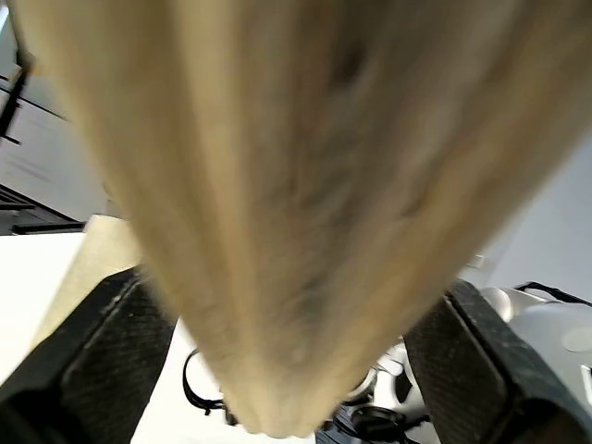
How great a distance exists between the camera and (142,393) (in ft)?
0.229

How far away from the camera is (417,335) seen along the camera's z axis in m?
0.069

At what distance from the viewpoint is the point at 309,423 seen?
103mm

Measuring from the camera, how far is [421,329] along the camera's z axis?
6.8 cm

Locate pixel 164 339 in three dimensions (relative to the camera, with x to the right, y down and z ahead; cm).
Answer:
(-3.3, 2.4, 7.1)

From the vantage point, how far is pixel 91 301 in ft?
0.217

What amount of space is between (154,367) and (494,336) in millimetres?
77

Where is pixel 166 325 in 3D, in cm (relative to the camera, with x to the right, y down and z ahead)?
(-3.3, 2.1, 7.0)

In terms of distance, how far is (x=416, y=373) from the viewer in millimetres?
72

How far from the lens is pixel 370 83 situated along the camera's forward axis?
66mm

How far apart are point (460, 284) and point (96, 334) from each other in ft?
0.263

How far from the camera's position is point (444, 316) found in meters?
0.063

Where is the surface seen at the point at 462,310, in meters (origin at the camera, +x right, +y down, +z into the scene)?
(0.036, 0.015, 0.061)

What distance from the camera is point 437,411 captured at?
7.0 cm
